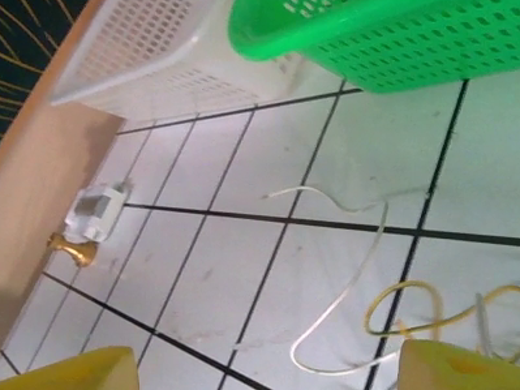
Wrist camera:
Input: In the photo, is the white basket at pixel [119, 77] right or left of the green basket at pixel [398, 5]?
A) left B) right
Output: A)
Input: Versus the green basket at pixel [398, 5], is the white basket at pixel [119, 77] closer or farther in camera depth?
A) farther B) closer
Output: A)
